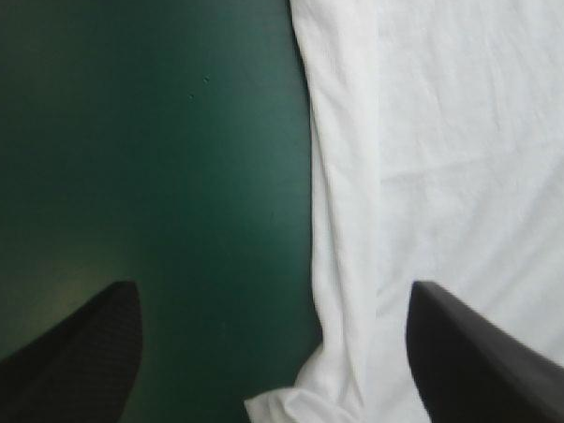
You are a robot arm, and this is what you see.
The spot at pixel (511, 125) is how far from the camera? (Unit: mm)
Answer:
It's about 273 mm away.
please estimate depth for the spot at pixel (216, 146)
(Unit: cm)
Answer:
The spot at pixel (216, 146) sits about 27.3 cm away.
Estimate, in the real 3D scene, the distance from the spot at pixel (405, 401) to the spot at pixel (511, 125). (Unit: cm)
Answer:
Around 16.7 cm, point to point.
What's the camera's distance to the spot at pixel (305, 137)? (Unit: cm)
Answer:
Its depth is about 27.4 cm.
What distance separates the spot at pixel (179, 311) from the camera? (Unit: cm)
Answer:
Estimated at 26.5 cm.
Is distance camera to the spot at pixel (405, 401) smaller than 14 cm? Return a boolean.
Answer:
False
